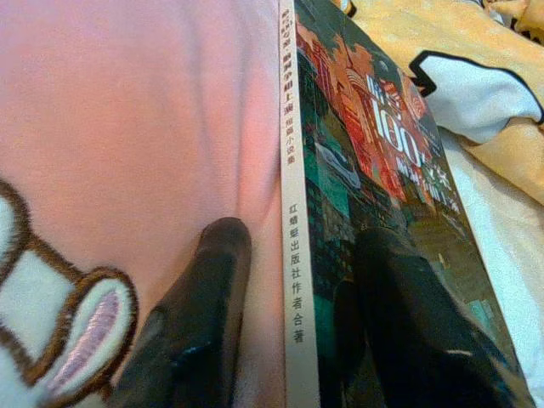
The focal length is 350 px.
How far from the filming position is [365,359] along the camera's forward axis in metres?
0.087

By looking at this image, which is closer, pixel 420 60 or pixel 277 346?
pixel 277 346

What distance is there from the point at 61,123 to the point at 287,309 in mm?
77

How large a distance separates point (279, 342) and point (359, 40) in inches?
7.33

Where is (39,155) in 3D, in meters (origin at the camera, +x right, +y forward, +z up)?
(-0.057, 0.084, 0.013)

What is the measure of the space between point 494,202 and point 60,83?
0.275 m

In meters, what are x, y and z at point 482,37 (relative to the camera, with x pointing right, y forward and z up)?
(0.173, 0.281, 0.139)

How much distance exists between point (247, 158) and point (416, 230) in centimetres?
8.4

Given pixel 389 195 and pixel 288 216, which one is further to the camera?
pixel 389 195

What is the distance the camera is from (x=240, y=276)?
0.087m

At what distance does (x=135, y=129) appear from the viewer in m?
0.106

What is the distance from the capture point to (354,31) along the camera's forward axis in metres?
0.206

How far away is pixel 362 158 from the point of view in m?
0.144

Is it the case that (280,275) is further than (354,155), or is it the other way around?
(354,155)

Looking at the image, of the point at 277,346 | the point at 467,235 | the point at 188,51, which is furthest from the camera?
the point at 467,235

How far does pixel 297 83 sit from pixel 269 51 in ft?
0.083

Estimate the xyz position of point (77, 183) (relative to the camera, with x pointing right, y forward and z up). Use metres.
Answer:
(-0.050, 0.087, 0.006)

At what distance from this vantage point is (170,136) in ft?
0.372

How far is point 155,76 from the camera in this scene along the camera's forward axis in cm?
11.9

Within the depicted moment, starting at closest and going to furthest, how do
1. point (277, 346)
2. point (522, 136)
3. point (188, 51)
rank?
1. point (277, 346)
2. point (188, 51)
3. point (522, 136)

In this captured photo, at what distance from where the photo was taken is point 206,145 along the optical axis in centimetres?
11.9

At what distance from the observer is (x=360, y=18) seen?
27.7 cm
